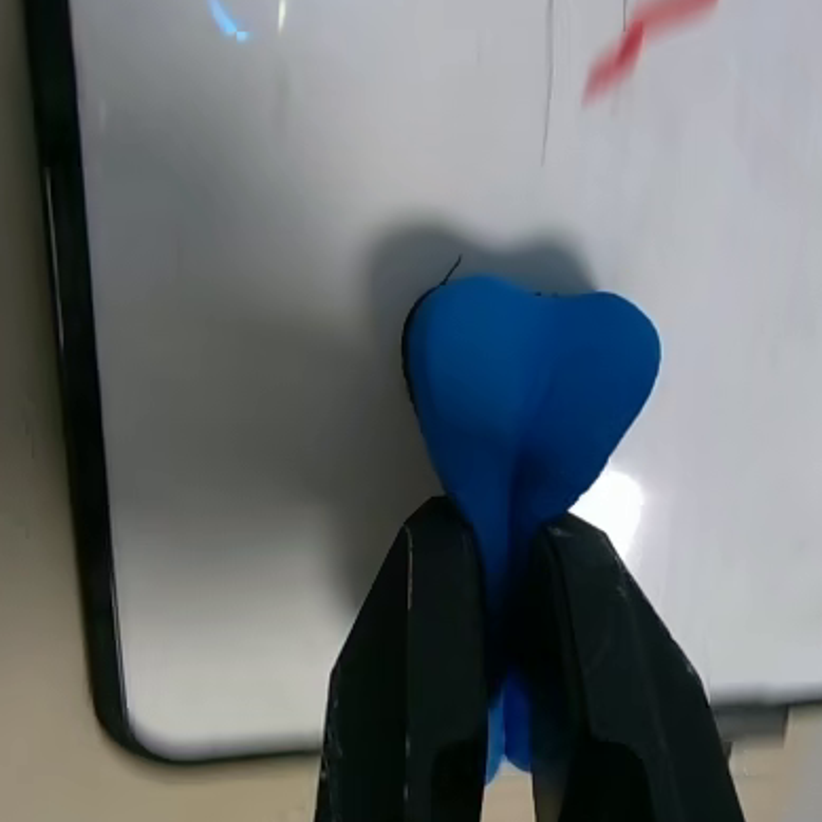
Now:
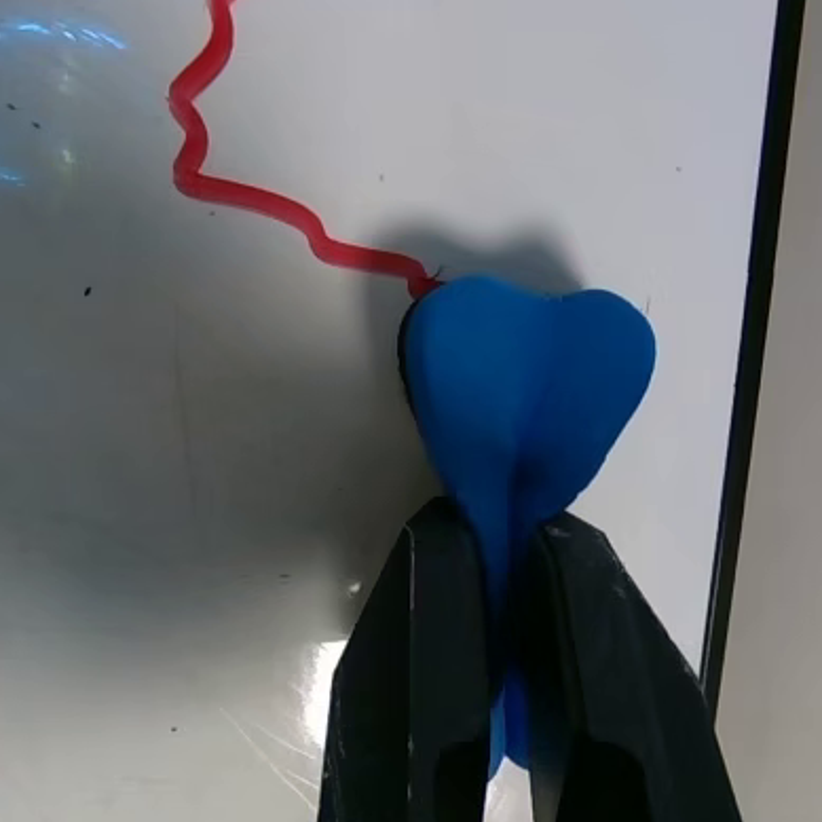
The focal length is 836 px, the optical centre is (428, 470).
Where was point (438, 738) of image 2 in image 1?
on the gripper
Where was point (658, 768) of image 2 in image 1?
on the gripper
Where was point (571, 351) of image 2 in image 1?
moved
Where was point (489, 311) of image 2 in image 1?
moved
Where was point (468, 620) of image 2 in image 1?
on the gripper
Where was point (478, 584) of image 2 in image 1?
on the gripper
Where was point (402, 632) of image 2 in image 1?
on the gripper
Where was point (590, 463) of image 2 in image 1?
on the gripper
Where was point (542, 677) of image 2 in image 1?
on the gripper
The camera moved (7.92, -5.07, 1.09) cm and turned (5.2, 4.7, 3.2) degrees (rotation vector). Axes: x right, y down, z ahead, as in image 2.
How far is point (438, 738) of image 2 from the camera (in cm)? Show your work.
Same point in image 1: it moves with the camera, so can't triangulate
Depth by eye ≈ 7.8 cm
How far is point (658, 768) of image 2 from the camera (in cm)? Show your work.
Same point in image 1: it moves with the camera, so can't triangulate
Depth by eye ≈ 7.5 cm
